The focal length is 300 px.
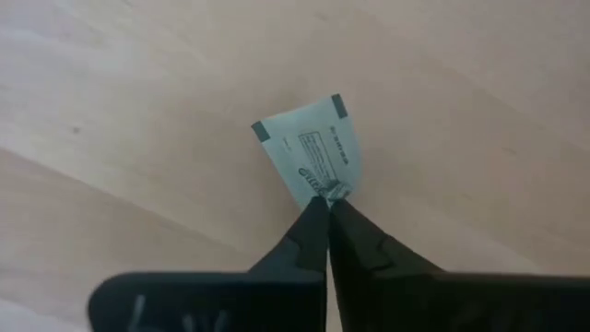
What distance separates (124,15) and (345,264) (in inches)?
3.53

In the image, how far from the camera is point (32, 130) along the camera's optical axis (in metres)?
0.084

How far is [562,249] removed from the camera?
11.3 centimetres

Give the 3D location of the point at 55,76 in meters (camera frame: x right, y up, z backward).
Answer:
(-0.067, 0.025, -0.083)

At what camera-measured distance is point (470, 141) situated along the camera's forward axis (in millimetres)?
102

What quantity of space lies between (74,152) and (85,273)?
3.8 cm

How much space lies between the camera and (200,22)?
85 millimetres

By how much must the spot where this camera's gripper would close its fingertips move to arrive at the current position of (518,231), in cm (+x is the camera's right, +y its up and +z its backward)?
(7.3, -0.6, -0.1)

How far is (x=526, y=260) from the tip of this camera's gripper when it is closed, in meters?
0.080

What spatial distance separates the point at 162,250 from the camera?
9.4 cm

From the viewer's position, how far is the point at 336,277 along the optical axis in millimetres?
84

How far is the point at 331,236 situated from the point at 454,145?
54mm

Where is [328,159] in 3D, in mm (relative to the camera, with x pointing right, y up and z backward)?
(11, 2, -94)

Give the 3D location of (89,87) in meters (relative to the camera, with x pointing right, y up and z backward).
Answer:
(-0.058, 0.022, -0.084)

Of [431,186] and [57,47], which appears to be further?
[431,186]

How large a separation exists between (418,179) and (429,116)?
0.021 metres

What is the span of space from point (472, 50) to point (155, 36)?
0.098 metres

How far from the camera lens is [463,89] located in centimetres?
9.8

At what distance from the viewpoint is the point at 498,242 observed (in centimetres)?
10.9

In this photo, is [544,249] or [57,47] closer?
[57,47]

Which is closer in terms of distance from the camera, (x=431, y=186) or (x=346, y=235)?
(x=346, y=235)

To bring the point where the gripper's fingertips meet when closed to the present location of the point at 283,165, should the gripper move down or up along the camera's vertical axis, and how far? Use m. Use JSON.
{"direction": "up", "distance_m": 0.019}

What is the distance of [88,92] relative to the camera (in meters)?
0.084

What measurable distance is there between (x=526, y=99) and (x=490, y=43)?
0.024 metres

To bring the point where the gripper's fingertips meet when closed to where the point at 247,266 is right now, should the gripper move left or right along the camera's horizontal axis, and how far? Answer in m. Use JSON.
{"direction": "left", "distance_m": 0.026}
